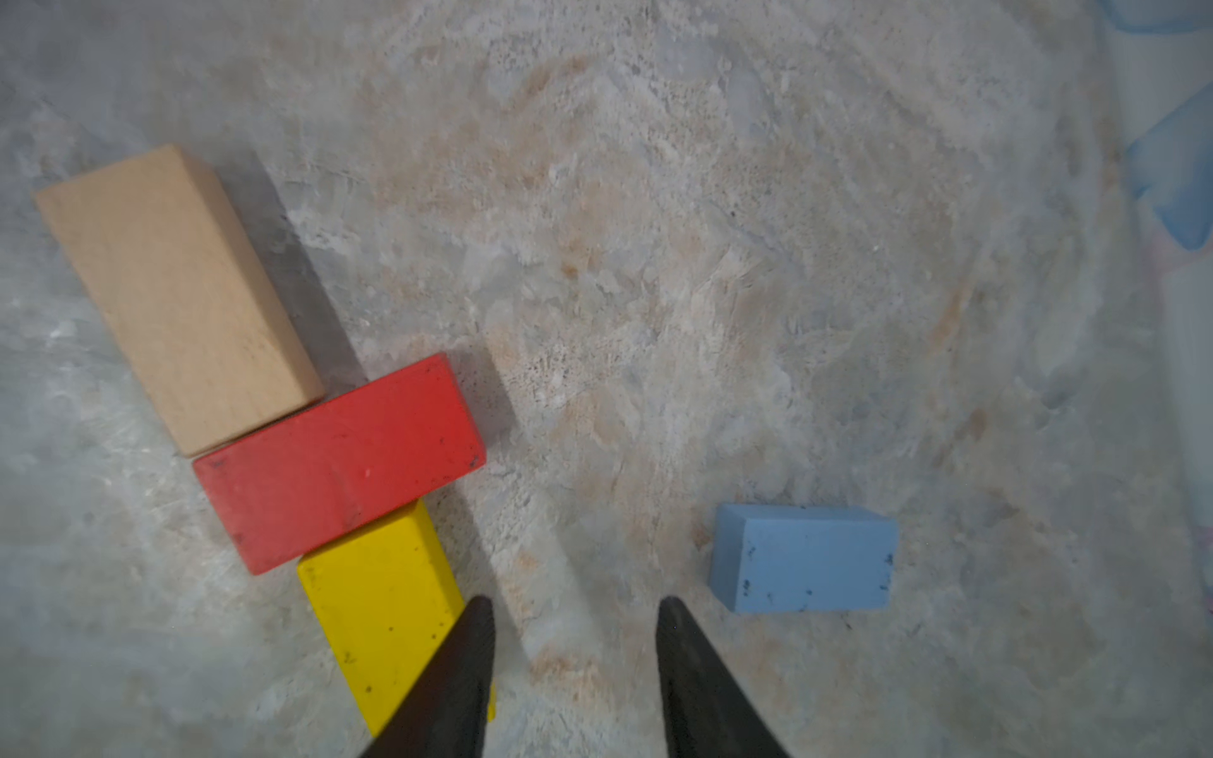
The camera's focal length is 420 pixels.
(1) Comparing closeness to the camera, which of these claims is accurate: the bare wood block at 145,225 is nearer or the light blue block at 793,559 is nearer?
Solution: The bare wood block is nearer
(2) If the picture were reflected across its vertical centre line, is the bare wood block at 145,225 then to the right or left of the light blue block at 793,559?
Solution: Right
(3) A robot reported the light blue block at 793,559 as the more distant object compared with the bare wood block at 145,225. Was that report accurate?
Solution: Yes
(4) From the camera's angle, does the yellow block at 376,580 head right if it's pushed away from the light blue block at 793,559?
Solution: No
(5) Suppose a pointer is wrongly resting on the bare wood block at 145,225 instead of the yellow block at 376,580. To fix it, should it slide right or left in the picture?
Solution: Right
